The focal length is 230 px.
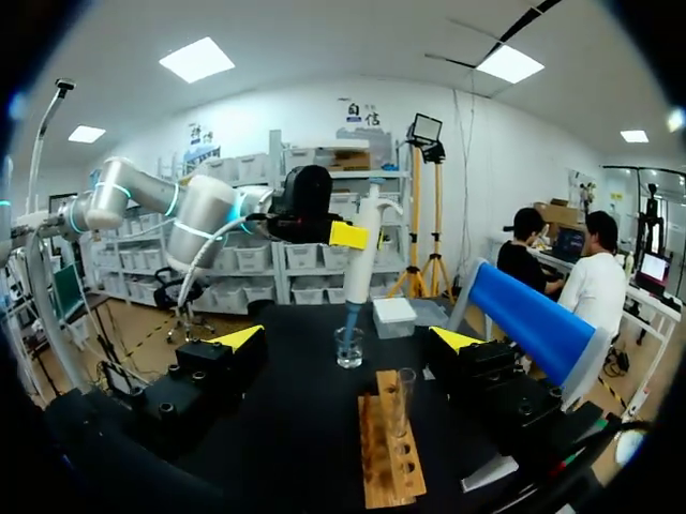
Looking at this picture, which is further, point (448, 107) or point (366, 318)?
point (448, 107)

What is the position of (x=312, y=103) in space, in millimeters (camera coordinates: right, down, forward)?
(-389, -1639, 2125)

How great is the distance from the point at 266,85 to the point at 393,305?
2778mm

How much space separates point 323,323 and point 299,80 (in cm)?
264.5

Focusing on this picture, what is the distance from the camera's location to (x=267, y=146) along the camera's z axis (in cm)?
220.5

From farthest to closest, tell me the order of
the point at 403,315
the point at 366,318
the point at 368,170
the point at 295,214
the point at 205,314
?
the point at 205,314
the point at 368,170
the point at 366,318
the point at 403,315
the point at 295,214

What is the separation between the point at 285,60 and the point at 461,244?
282.7 cm

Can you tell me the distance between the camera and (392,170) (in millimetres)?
1857

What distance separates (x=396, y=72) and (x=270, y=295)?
273.7cm

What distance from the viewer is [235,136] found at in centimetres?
216.4

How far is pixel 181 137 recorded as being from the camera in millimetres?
2114

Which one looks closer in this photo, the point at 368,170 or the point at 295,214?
the point at 295,214

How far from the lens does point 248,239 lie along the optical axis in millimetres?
2162

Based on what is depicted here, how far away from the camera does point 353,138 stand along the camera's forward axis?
221.7 cm

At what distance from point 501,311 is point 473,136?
2800 mm

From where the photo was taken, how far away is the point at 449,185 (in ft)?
7.63

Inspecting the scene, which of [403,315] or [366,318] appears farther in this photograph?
[366,318]

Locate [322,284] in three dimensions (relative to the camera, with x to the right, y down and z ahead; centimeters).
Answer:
(-25.1, 34.1, 223.2)

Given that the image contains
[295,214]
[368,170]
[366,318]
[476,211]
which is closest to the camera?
[295,214]

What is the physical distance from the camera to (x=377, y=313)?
614 mm

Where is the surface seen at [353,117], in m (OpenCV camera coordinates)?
(0.064, -1.451, 2.171)

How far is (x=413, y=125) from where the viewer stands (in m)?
1.50

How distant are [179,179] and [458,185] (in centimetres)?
312.2
